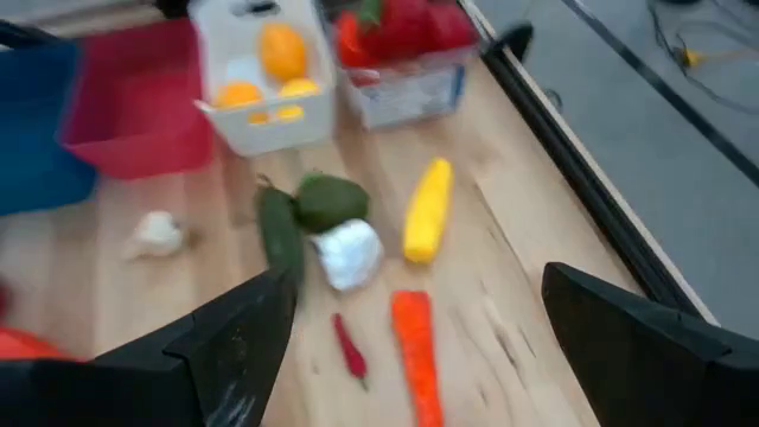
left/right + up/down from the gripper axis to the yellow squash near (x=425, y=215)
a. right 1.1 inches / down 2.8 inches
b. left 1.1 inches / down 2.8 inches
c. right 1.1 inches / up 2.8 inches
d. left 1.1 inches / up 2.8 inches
a.
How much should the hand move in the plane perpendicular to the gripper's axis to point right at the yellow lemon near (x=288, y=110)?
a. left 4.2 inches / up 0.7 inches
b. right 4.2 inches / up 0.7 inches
a.
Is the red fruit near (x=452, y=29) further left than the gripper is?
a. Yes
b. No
b.
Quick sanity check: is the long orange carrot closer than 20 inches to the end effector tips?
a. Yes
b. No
a.
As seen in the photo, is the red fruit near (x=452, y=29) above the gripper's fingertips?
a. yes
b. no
a.
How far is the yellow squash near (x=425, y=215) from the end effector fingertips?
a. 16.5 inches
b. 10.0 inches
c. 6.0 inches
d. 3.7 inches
b.
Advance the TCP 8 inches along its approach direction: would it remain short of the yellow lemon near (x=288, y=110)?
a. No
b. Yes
b.
